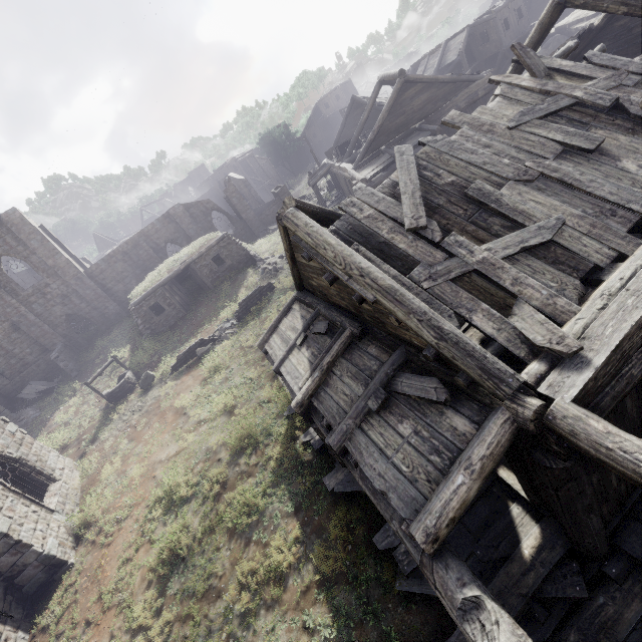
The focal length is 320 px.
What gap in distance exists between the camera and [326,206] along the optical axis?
95.1 ft

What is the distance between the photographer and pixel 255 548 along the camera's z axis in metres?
8.67

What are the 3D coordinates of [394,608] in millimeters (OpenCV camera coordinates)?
(1462, 5701, 6367)

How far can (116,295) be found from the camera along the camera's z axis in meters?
28.1

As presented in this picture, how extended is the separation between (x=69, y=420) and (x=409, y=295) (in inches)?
920

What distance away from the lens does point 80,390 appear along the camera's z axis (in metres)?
22.2

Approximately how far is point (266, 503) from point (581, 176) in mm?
10855

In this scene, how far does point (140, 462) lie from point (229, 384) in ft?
15.8

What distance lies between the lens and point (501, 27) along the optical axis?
28.4 metres

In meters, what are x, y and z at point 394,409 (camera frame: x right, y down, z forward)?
(1.32, 1.59, 5.76)

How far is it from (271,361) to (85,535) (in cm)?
969

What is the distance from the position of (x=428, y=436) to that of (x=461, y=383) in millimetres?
1007

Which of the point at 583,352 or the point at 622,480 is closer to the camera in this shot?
the point at 583,352

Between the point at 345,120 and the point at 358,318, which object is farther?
the point at 345,120

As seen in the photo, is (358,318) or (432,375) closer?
(432,375)

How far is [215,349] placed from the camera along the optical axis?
727 inches

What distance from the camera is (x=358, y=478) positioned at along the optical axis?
19.2 feet

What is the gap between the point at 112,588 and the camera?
9.54m

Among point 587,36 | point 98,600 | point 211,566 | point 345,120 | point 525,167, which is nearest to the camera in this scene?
point 525,167

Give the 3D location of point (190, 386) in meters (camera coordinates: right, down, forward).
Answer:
(-6.91, 3.47, 16.95)

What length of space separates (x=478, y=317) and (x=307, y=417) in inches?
192

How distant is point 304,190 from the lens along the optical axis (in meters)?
50.5

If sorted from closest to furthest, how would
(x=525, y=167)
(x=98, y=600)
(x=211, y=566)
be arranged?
(x=525, y=167) < (x=211, y=566) < (x=98, y=600)
